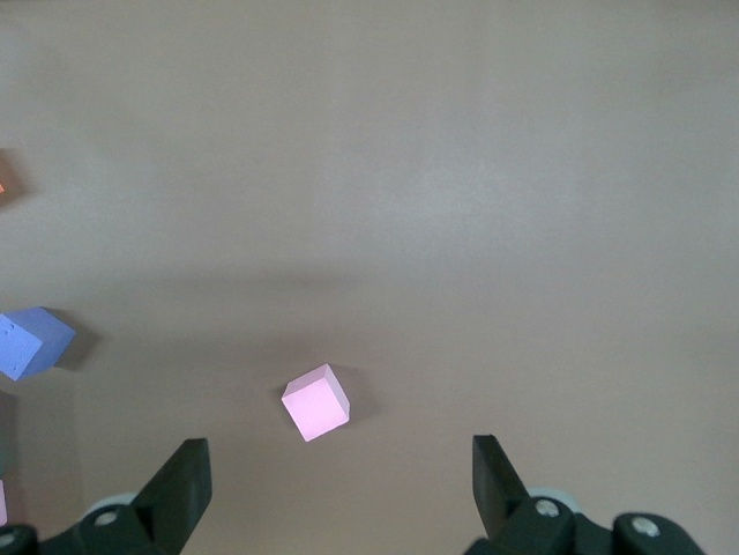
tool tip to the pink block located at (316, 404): 0.386m.
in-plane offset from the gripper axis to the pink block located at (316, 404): 0.052m left, 0.132m down.
